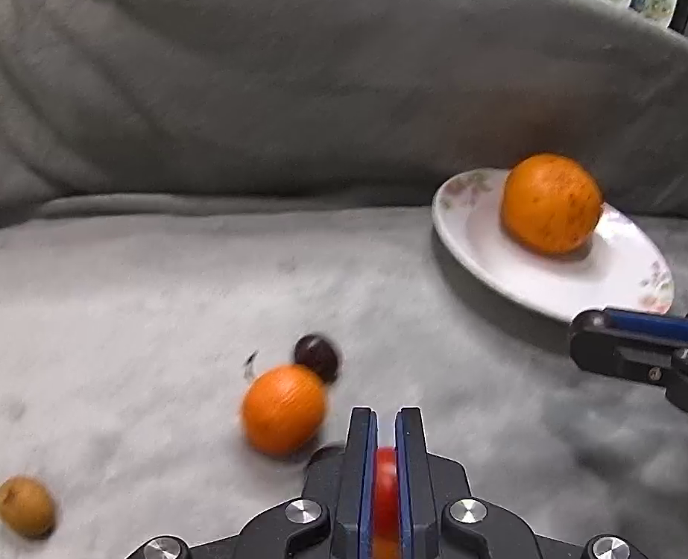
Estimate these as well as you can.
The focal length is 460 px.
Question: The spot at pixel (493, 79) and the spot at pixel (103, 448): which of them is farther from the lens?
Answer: The spot at pixel (493, 79)

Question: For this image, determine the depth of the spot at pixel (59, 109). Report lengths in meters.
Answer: 0.248 meters

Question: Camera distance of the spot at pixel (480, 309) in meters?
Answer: 0.265 meters

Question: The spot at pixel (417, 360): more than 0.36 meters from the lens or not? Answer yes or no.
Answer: No

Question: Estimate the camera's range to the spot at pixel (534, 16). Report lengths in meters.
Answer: 0.258 meters

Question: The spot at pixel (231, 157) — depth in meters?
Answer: 0.296 meters

